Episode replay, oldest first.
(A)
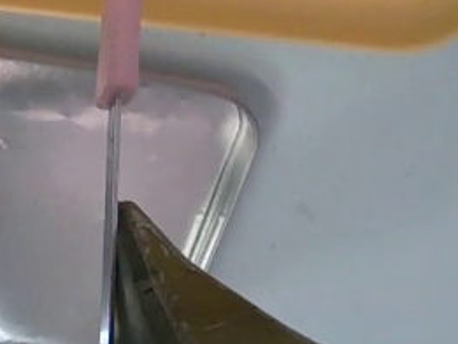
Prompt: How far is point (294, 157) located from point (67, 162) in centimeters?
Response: 8.9 cm

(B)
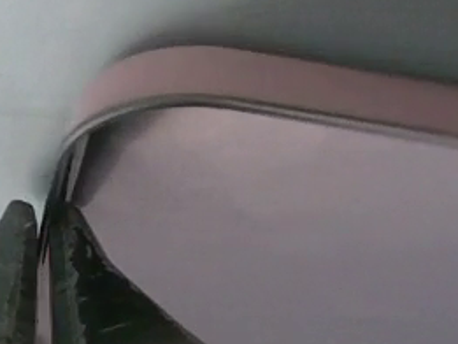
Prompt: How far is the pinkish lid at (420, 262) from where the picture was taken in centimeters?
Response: 16.6 cm

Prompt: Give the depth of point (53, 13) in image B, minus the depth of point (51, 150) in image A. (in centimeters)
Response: -18.0 cm

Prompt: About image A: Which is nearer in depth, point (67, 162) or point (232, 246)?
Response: point (67, 162)

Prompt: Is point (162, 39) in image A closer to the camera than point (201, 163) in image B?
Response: no

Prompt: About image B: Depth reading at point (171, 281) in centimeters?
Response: 17.7 cm

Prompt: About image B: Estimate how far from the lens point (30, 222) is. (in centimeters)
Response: 12.5 cm

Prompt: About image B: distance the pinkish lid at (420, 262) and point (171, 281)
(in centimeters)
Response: 5.2 cm

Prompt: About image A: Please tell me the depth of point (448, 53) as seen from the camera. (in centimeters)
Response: 29.2 cm

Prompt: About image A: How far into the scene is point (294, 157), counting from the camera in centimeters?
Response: 31.0 cm

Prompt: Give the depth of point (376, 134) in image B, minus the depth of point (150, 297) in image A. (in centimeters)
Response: 3.0 cm

